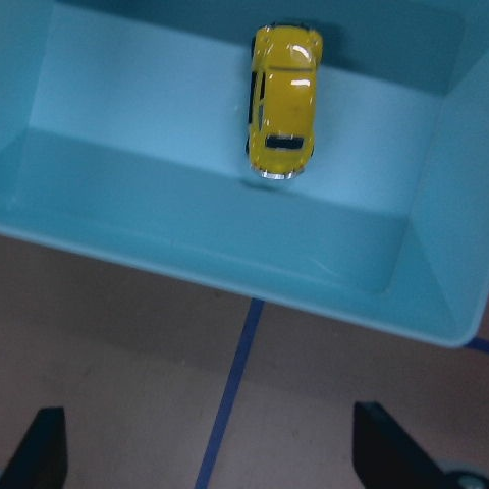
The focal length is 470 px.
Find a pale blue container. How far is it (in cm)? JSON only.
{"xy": [93, 140], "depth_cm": 36.4}
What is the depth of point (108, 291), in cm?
37.6
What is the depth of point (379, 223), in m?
0.363
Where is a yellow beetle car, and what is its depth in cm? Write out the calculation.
Position in the image: (287, 51)
Opposite edges: (280, 178), (288, 24)
Apparent size = sqrt((288 - 280)^2 + (178 - 24)^2) = 154 px
Physical size ≈ 10.6 cm
Distance from the camera = focal length * physical size / apparent size = 470 * 10.6 / 154 = 32.4 cm
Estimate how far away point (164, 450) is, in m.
0.387
